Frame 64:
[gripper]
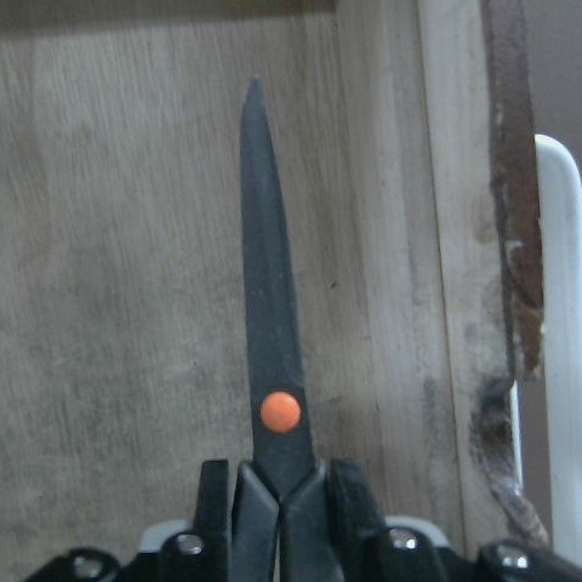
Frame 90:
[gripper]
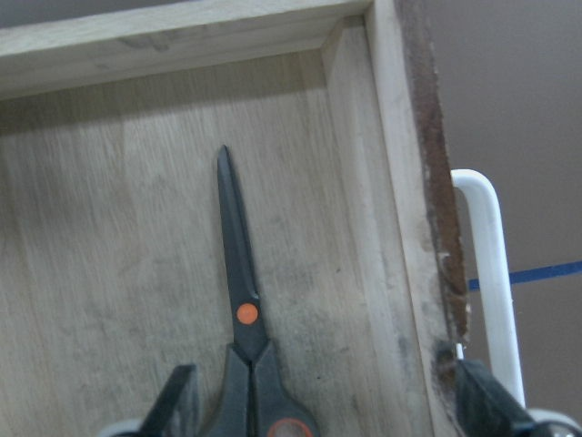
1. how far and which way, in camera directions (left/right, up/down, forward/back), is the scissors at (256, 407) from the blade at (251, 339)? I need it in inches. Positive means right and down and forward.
0.1, 1.3, 0.0
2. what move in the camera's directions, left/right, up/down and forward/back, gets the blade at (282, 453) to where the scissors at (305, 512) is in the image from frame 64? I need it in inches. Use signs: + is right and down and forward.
0.2, 0.6, -0.1
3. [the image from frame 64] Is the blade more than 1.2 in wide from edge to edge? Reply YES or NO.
NO.
